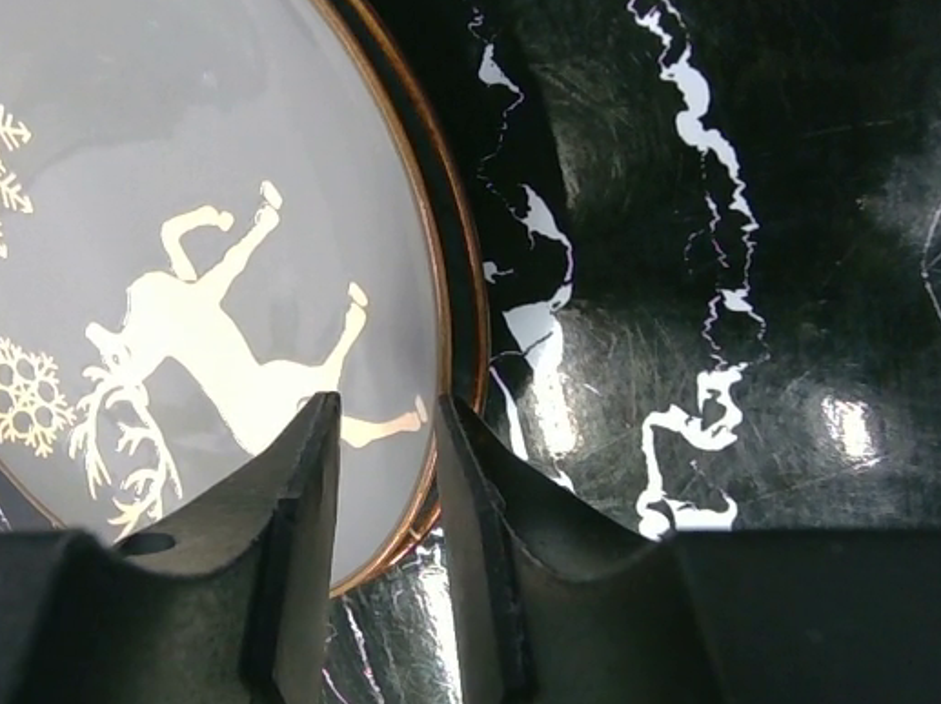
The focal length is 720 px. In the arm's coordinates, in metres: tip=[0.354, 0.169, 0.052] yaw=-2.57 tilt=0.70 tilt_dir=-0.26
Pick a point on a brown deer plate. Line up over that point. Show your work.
Brown deer plate: at (151, 239)
Where the gripper would land: (402, 397)
Error right in the image ≈ -0.082 m
Error up in the image ≈ 0.023 m
Image right, in the arm's axes = (cos(yaw), sin(yaw)) = (cos(-2.57), sin(-2.57)) = (-0.841, -0.541)
Image up, in the arm's axes = (-sin(yaw), cos(yaw)) = (0.541, -0.841)
Move = error right · image right + error up · image up = -0.082 · (-0.841, -0.541) + 0.023 · (0.541, -0.841) = (0.081, 0.025) m
New position = tip + move = (0.354, 0.169) + (0.081, 0.025) = (0.435, 0.194) m
Distance to move = √(0.081² + 0.025²) = 0.085 m
Lined up already (within 0.02 m)? 0.085 ≥ 0.02, so no
